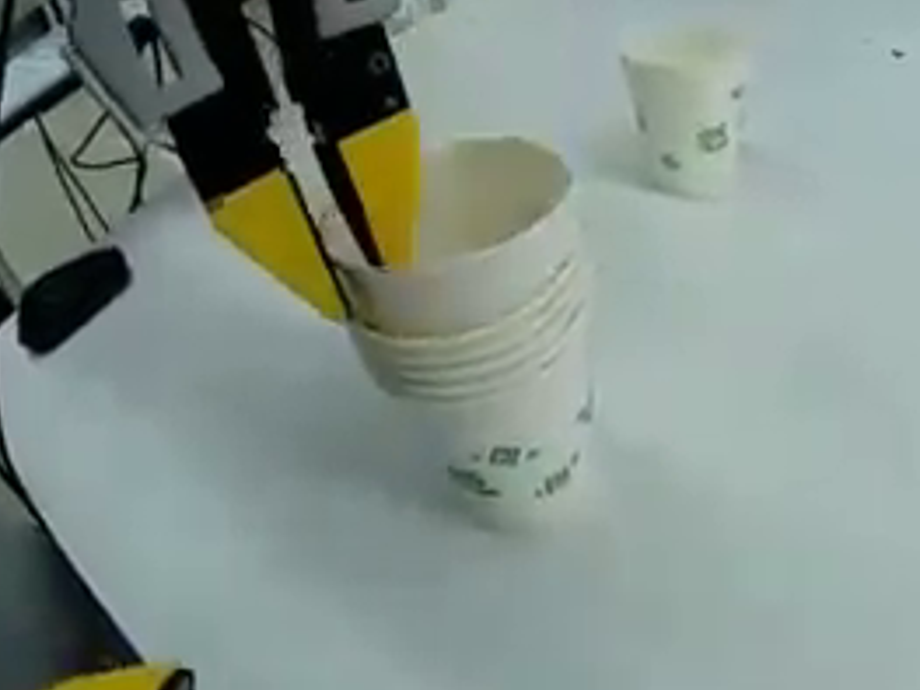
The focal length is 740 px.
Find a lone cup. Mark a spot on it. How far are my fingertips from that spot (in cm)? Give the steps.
Where the fingertips would meet: at (627, 619), depth ≈ 12.8 cm
Lone cup: at (687, 106), depth ≈ 35.6 cm
Ahead = object depth - fingertip depth = 35.6 - 12.8 = 22.8 cm
Right of the fingertips ≈ 4.9 cm
Down from the fingertips ≈ -16.2 cm
Distance = sqrt(ahead^2 + right^2 + down^2) = sqrt(22.8^2 + 4.9^2 + (-16.2)^2) = 28.4 cm
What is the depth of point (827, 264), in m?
0.342
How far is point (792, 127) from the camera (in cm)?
44.7
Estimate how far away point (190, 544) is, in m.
0.278
